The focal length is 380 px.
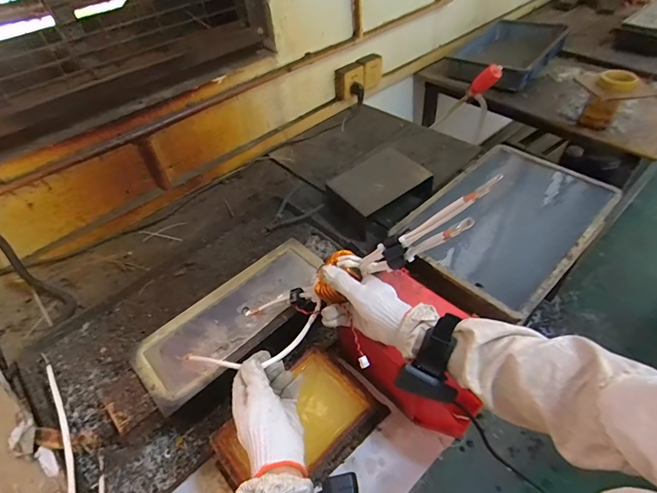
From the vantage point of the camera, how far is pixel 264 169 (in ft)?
3.635

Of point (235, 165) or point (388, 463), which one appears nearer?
point (388, 463)

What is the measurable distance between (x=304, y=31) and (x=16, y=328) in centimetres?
97.9

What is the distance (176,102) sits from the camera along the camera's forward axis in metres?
0.922

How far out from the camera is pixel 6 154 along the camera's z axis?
2.457ft

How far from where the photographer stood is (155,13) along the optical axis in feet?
2.679

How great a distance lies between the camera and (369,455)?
0.556 meters

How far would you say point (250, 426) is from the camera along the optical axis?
408mm

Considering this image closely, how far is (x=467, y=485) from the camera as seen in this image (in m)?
1.227

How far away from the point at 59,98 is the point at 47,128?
6.4 centimetres

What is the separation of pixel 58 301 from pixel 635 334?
2128 mm

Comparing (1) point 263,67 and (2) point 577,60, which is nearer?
(1) point 263,67

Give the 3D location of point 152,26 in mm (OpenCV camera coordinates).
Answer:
(-373, -467, 824)

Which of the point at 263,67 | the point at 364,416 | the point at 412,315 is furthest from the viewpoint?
the point at 263,67

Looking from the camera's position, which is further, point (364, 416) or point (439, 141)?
point (439, 141)

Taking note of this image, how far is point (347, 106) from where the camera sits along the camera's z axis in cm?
128.0

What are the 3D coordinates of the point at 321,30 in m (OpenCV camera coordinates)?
(-0.019, -0.615, 1.094)

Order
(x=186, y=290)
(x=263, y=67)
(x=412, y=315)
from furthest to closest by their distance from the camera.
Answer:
1. (x=263, y=67)
2. (x=186, y=290)
3. (x=412, y=315)

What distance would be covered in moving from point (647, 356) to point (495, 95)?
4.227 ft

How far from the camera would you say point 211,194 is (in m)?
1.027

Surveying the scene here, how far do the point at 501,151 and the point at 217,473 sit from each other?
0.958 metres

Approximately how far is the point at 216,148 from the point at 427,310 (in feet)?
2.634

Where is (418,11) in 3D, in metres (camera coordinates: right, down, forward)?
(0.333, -0.868, 1.408)
